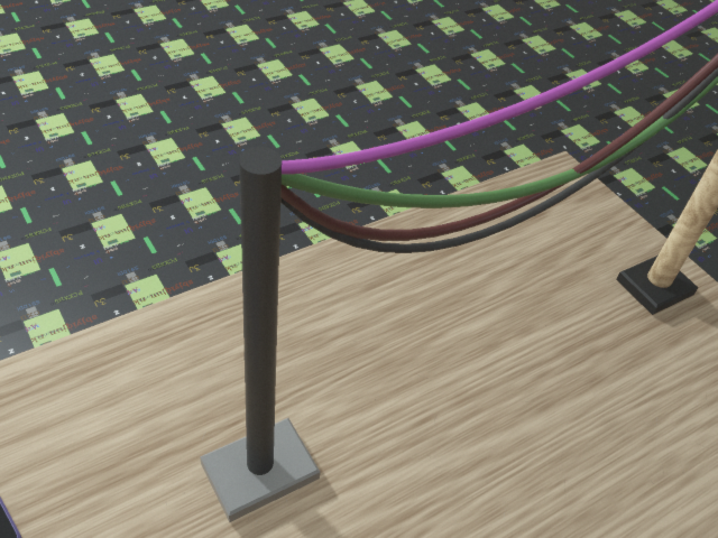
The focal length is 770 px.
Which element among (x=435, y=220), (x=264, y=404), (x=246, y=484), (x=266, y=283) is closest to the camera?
(x=266, y=283)

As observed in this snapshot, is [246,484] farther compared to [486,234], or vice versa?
[246,484]

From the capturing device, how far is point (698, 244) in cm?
215.8

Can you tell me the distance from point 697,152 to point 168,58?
1.735 metres

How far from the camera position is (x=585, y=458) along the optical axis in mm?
624

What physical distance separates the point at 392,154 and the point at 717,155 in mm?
366

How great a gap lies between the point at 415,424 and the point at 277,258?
0.276m

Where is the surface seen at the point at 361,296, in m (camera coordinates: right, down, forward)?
(0.003, 0.026, 0.718)

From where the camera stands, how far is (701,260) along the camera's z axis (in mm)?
2117

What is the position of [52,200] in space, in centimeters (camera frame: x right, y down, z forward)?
(-81.3, -18.3, 203.4)

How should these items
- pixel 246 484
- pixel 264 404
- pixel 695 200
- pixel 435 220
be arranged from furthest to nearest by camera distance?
pixel 435 220
pixel 695 200
pixel 246 484
pixel 264 404

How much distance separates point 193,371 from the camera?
0.644 metres

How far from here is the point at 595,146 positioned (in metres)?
2.422

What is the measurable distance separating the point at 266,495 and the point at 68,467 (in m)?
0.152

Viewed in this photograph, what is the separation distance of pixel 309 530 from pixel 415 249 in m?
0.231

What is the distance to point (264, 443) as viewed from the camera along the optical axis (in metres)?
0.537

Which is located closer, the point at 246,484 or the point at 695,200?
the point at 246,484

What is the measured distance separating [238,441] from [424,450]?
148 millimetres

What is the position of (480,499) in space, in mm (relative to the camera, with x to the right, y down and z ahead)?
(94, 178, 591)

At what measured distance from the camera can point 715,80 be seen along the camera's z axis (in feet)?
1.733

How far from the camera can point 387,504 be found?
581mm

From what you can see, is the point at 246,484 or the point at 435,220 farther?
the point at 435,220

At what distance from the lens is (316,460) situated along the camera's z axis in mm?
600
